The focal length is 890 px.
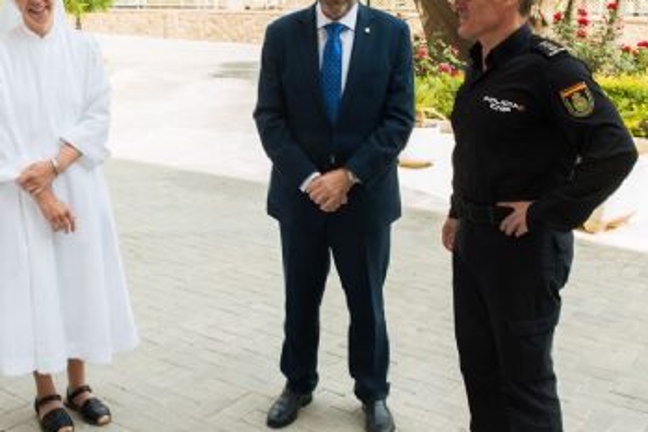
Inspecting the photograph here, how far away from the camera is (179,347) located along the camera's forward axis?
4729 millimetres

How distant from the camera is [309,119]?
11.9 feet

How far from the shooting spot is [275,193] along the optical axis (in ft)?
12.5

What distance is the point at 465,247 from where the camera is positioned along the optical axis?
10.5 ft

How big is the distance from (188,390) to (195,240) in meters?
2.58

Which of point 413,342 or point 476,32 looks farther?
point 413,342

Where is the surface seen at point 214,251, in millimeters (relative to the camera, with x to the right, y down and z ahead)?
(-797, 254, 6434)

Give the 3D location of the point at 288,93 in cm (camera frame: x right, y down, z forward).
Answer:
(-15, -51, 366)

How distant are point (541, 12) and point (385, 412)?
886cm

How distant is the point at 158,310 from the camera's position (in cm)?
527

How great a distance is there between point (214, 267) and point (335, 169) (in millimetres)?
2645

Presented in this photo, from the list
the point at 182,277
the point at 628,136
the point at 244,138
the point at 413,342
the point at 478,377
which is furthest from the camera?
the point at 244,138

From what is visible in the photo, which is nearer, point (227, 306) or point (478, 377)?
point (478, 377)

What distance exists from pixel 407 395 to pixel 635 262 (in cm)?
276

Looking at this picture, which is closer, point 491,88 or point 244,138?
point 491,88

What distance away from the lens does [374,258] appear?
146 inches

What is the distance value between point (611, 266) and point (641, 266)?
20cm

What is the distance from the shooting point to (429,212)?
7554 millimetres

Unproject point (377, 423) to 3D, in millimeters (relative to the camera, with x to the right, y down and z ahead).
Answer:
(220, 861, 3784)

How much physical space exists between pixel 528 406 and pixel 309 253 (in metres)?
1.13

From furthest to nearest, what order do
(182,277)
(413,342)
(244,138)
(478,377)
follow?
1. (244,138)
2. (182,277)
3. (413,342)
4. (478,377)

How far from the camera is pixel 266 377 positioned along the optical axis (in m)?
4.38

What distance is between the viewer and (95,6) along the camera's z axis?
20.5 m
